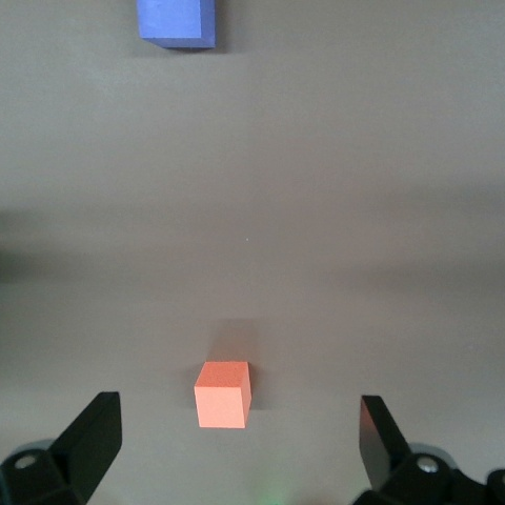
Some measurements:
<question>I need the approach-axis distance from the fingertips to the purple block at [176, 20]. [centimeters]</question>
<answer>24.0</answer>
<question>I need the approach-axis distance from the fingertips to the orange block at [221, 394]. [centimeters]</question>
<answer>33.3</answer>
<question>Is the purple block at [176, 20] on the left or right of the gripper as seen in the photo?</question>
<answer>left</answer>
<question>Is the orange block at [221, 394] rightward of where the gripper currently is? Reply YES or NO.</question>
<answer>NO</answer>
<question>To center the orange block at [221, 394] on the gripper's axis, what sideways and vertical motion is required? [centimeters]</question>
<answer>4.8 to the left and 15.6 down</answer>
